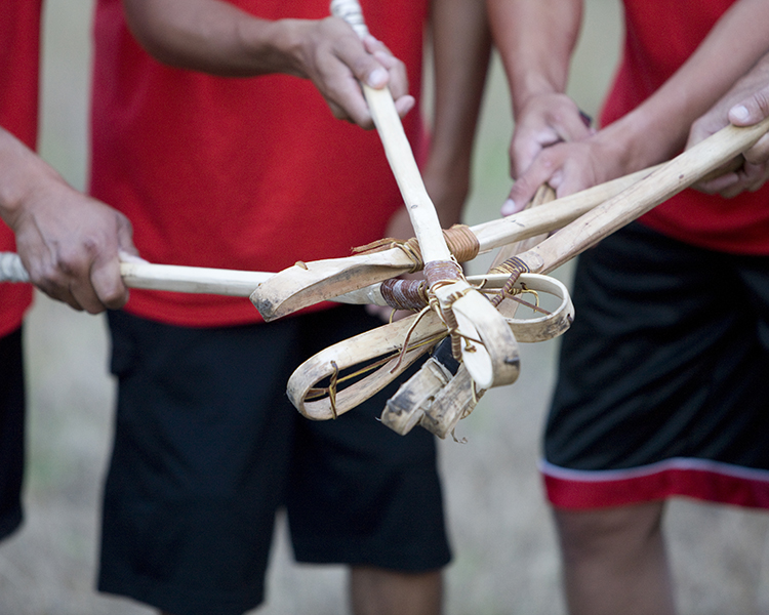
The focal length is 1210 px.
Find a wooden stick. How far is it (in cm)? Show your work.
Position in the image: (399, 262)
Edges: (254, 302), (657, 167)
Size in the image = sqrt((657 - 254)^2 + (302 - 167)^2) = 425 px
True size: about 42.0 cm
Distance from the camera = focal length * true size / size in the image = 1210 * 42.0 / 425 = 119.6 cm
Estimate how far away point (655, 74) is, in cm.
161.4
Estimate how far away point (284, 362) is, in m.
1.590
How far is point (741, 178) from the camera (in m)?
1.393
